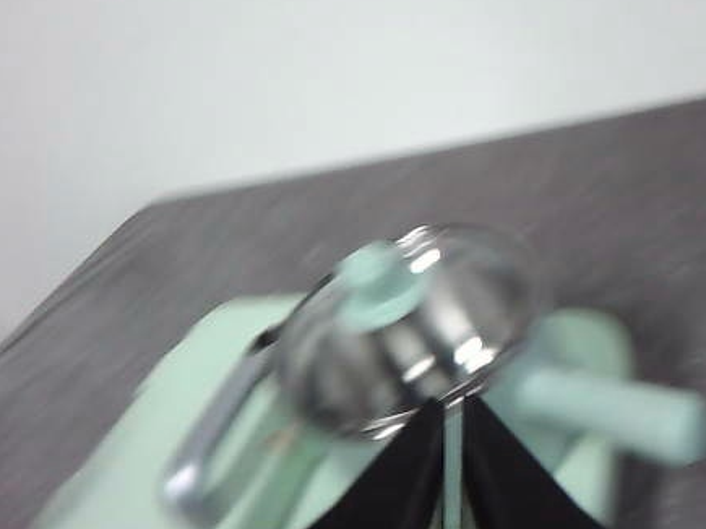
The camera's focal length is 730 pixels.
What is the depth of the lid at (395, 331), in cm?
39.9
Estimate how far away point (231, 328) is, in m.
0.570
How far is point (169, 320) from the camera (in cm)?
80.2
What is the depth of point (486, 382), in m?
0.345
